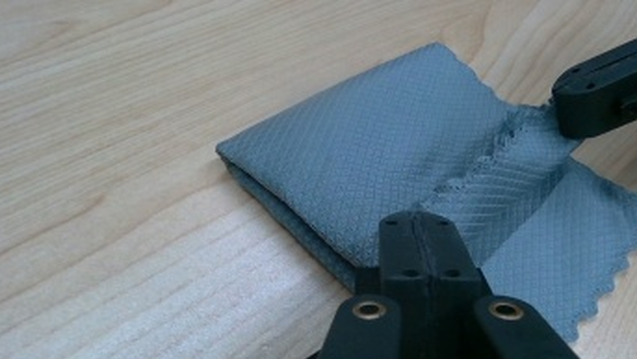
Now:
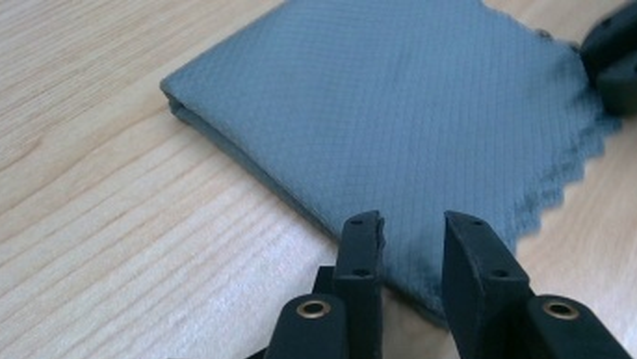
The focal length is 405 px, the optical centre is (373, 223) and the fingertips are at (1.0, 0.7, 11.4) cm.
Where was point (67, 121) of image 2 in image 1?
[131, 180]
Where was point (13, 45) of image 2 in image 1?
[81, 94]
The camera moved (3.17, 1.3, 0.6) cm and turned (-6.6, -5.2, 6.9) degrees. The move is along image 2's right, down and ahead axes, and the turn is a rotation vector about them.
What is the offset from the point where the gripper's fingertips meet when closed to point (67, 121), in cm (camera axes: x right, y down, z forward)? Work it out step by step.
Match in image 1: (131, 180)
Lens distortion: small
Corrected for the turn = (131, 180) rotated by (6.6, 5.2, -6.9) degrees = (169, 162)
Shift in x = 169 - 67 = 102 px
Pixels from centre = 169 - 373 = -204 px
Depth = (focal length * move right - pixels from centre * move ahead) / shift = (405 * 3.17 - (-204) * 0.6) / 102 = (1283.85 - (-122.4)) / 102 = 1406.25 / 102 = 13.8 cm
Right of the camera ~ -10.6 cm
Down from the camera ~ -3.5 cm
Offset = (right, down, depth) - fingertips = (-10.6, -3.5, 13.8) - (1.0, 0.7, 11.4) = (-11.6, -4.2, 2.4) cm
Between the fingers? no
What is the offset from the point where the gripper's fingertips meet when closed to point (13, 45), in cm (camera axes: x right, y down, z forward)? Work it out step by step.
Match in image 1: (81, 94)
Lens distortion: small
Corrected for the turn = (81, 94) rotated by (6.6, 5.2, -6.9) degrees = (108, 84)
Shift in x = 108 - 13 = 95 px
Pixels from centre = 108 - 373 = -265 px
Depth = (focal length * move right - pixels from centre * move ahead) / shift = (405 * 3.17 - (-265) * 0.6) / 95 = (1283.85 - (-159)) / 95 = 1442.85 / 95 = 15.2 cm
Right of the camera = (x - centre x) * depth / focal length = (13 - 373) * 15.2 / 405 = -13.5 cm
Down from the camera = (y - centre y) * depth / focal length = (45 - 223) * 15.2 / 405 = -6.7 cm
Offset = (right, down, depth) - fingertips = (-13.5, -6.7, 15.2) - (1.0, 0.7, 11.4) = (-14.5, -7.4, 3.8) cm
Between the fingers? no
